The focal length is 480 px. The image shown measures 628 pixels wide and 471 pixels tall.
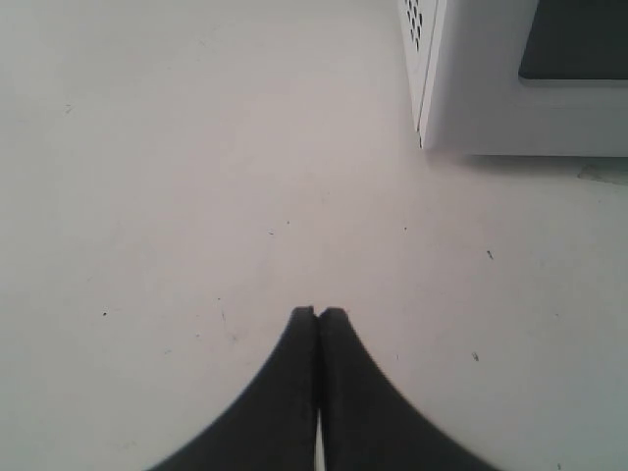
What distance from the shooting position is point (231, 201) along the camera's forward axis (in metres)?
0.349

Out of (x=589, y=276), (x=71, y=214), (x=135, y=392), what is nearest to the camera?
(x=135, y=392)

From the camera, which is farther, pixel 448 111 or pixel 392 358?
pixel 448 111

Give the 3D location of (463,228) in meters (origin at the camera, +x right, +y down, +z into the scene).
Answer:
(0.102, 0.010, 0.325)

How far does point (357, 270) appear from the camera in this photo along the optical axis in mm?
297

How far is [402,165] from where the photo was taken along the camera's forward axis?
14.97 inches

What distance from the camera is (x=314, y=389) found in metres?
0.085

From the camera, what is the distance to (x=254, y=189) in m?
0.359

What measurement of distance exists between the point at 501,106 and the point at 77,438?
0.308 meters

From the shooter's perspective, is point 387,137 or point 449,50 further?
point 387,137

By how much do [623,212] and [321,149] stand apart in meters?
0.222

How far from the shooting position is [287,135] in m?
0.415

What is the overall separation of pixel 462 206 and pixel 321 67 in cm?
24.6

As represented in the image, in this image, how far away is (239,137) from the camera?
0.414 m

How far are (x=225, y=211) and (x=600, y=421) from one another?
0.810ft

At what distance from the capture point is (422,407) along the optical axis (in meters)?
0.231

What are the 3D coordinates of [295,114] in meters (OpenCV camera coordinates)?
(-0.015, -0.091, 0.441)

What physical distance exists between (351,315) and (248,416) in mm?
203

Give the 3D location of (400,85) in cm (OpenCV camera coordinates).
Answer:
(8.7, -12.6, 47.8)

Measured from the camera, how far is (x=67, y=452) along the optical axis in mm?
218

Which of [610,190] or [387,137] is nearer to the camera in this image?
[610,190]

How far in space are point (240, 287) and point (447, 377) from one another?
4.94 inches

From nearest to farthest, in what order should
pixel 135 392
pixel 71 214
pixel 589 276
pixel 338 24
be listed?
pixel 135 392 → pixel 589 276 → pixel 71 214 → pixel 338 24
